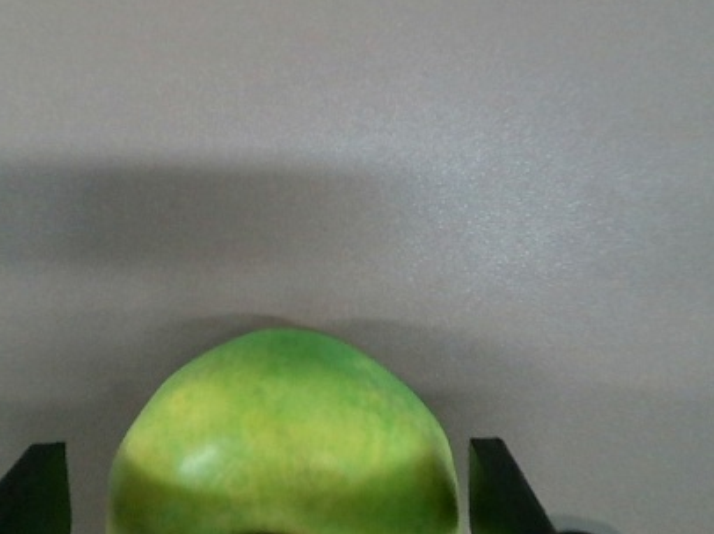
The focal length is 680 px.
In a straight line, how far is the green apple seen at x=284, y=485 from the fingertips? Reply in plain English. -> The gap is 0.032 m.
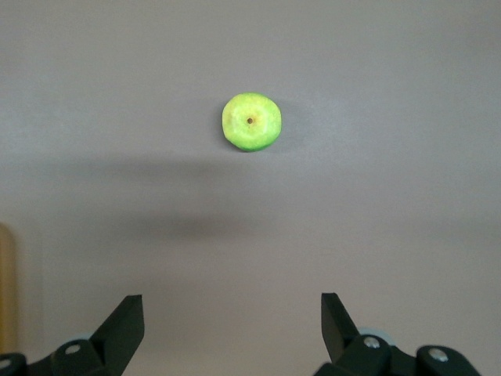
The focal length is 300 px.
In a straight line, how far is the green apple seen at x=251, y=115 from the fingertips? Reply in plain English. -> The gap is 0.268 m.
